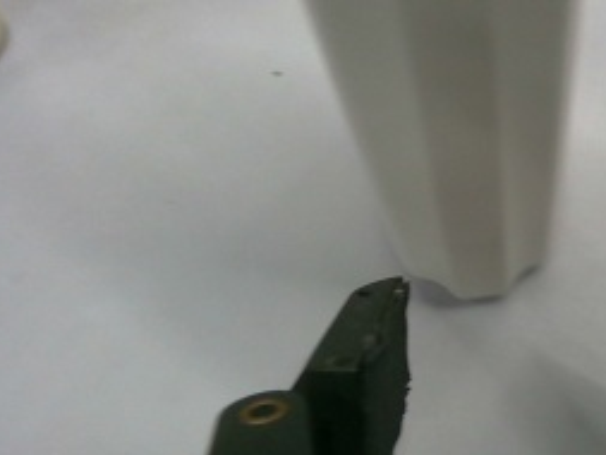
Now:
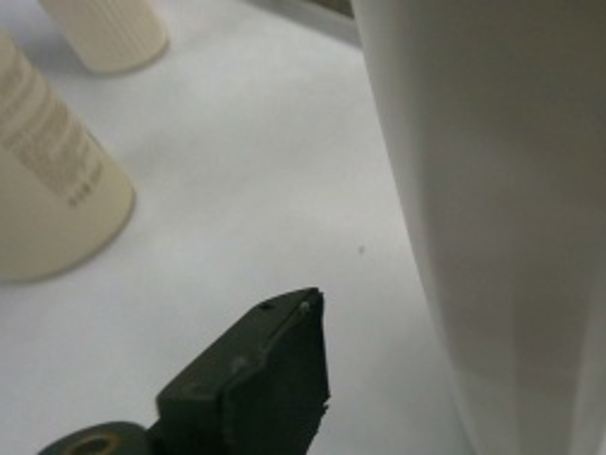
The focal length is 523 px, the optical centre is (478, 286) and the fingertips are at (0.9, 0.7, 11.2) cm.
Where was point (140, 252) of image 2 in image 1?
[15, 88]
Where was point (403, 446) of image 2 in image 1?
[323, 268]
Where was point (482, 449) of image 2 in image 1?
[413, 266]
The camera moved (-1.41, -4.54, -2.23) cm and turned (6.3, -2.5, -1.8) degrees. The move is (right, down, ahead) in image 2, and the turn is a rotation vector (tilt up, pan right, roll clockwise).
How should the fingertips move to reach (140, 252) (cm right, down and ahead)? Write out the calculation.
Match in image 1: (15, 88)
Lens distortion: small
Corrected for the turn = (15, 88) rotated by (-6.3, 2.5, 1.8) degrees = (74, 144)
Disparity in y = 144 - 252 = -108 px
Pixels from centre = 144 - 286 = -142 px
Depth = (focal length * move down - pixels from centre * move ahead) / disparity = (523 * (-4.54) - (-142) * (-2.23)) / (-108) = (-2374.42 - 316.66) / (-108) = -2691.08 / (-108) = 24.9 cm
Right of the camera ≈ -16.3 cm
Down from the camera ≈ -1.6 cm
Offset = (right, down, depth) - fingertips = (-16.3, -1.6, 24.9) - (0.9, 0.7, 11.2) = (-17.2, -2.3, 13.7) cm
Between the fingers? no
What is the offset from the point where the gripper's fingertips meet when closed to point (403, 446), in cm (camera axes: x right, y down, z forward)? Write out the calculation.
Match in image 1: (323, 268)
Lens distortion: small
Corrected for the turn = (323, 268) rotated by (-6.3, 2.5, 1.8) degrees = (347, 321)
Disparity in y = 321 - 446 = -125 px
Pixels from centre = 321 - 286 = 35 px
Depth = (focal length * move down - pixels from centre * move ahead) / disparity = (523 * (-4.54) - 35 * (-2.23)) / (-125) = (-2374.42 - (-78.05)) / (-125) = -2296.37 / (-125) = 18.4 cm
Right of the camera = (x - centre x) * depth / focal length = (403 - 478) * 18.4 / 523 = -2.6 cm
Down from the camera = (y - centre y) * depth / focal length = (446 - 286) * 18.4 / 523 = 5.6 cm
Offset = (right, down, depth) - fingertips = (-2.6, 5.6, 18.4) - (0.9, 0.7, 11.2) = (-3.5, 4.9, 7.2) cm
Between the fingers? no
